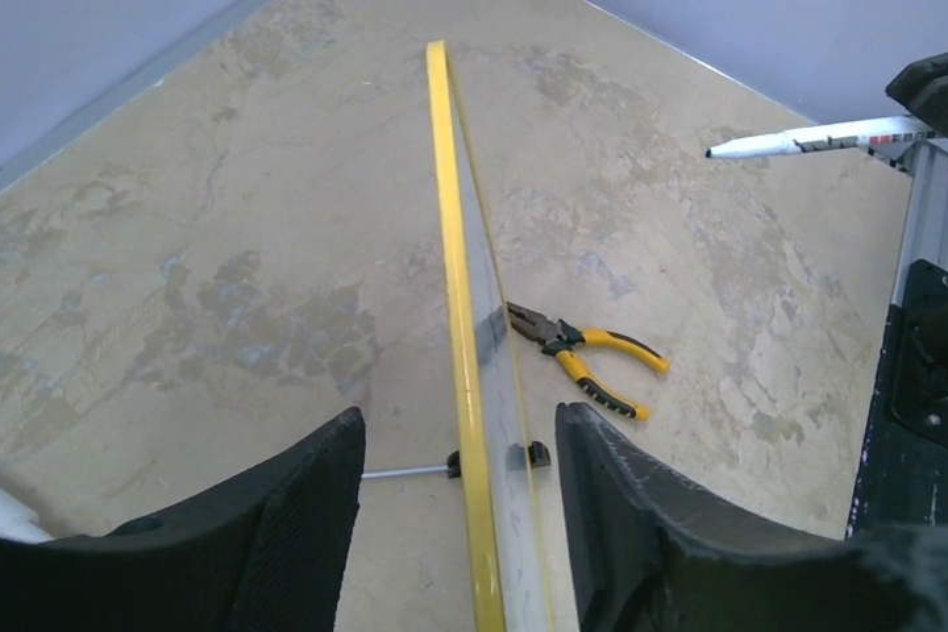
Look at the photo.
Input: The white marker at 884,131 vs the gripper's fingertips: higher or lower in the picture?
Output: The white marker at 884,131 is higher in the picture.
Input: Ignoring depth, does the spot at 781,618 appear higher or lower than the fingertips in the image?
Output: In the image, the spot at 781,618 appears lower than the fingertips.
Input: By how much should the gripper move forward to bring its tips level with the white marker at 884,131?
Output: 11.6 cm.
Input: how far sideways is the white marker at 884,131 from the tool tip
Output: My estimate is 15.6 cm to the right.
